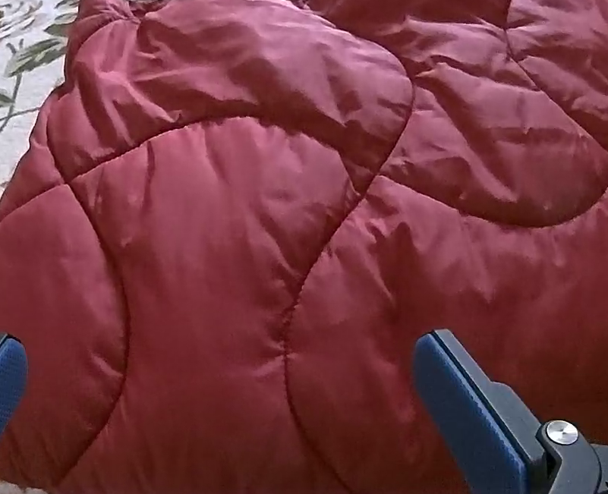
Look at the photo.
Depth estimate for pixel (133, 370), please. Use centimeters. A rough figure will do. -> 16 centimeters, roughly.
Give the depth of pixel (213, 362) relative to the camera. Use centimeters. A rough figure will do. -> Around 16 centimeters.
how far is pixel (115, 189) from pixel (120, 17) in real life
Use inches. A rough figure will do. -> That's roughly 5 inches.
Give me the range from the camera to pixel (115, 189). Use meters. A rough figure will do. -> 0.19 meters.
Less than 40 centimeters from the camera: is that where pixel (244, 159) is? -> Yes.
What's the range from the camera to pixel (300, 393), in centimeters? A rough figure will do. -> Looks like 16 centimeters.
